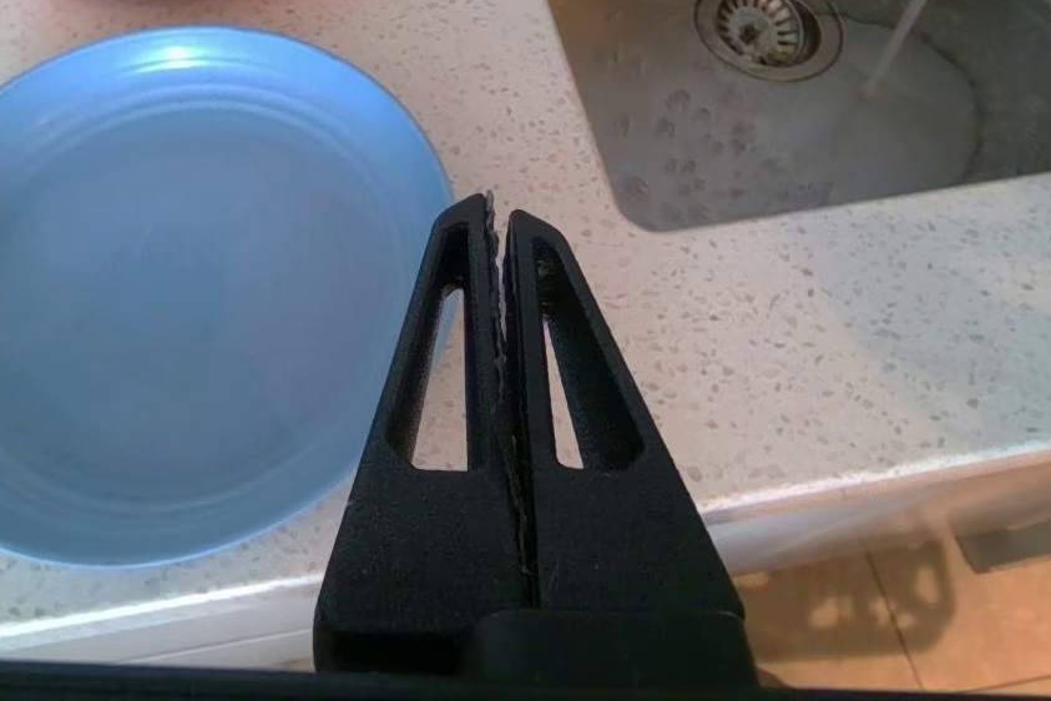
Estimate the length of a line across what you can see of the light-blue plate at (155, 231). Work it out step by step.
Physical span: about 20.3 cm
Endpoints: (38, 558), (229, 28)
Apparent span = sqrt((229 - 38)^2 + (558 - 28)^2) = 563 px
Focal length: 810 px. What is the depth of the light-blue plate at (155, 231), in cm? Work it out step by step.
Distance = focal length * physical span / apparent span = 810 * 20.3 / 563 = 29.2 cm
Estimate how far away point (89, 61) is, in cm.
32.3
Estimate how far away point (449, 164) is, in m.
0.326
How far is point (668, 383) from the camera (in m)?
0.282
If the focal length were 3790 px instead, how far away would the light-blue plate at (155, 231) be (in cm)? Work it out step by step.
Distance = focal length * physical span / apparent span = 3790 * 20.3 / 563 = 136.7 cm
